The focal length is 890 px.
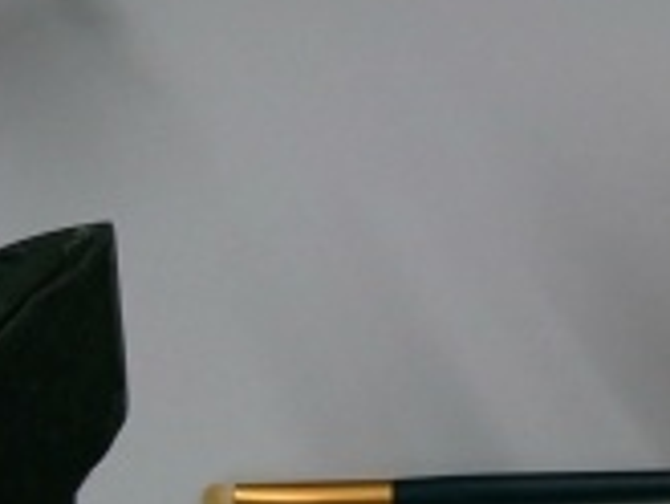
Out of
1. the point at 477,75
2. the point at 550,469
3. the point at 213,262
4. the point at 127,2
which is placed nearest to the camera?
the point at 550,469

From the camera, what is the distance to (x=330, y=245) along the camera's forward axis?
0.820 ft

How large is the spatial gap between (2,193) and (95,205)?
3.1cm

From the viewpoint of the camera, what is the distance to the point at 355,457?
21.2 cm

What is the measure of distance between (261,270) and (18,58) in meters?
0.13

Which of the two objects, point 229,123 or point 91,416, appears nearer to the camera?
point 91,416

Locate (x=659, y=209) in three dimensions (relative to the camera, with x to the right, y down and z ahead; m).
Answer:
(0.091, -0.012, 0.239)

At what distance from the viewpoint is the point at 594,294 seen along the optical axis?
0.745ft

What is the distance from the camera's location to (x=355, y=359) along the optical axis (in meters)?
0.23

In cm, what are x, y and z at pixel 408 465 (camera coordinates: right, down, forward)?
(1.8, 4.9, 20.9)

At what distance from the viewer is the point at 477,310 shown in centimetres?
23.0

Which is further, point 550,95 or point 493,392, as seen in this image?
point 550,95

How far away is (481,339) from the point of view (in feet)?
0.74

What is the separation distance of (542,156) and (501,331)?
61 millimetres

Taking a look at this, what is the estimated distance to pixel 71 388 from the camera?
3.12 inches

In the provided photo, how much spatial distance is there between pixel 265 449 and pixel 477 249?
0.250 ft

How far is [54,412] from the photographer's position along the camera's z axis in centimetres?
7.7

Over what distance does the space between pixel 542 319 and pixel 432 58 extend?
105mm

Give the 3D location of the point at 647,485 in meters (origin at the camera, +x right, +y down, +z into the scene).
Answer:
(0.070, 0.052, 0.193)

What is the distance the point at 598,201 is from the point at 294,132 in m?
0.10

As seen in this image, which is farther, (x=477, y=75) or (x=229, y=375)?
(x=477, y=75)

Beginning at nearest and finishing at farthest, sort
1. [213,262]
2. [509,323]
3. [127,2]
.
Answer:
[509,323], [213,262], [127,2]

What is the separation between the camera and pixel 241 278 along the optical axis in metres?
0.25
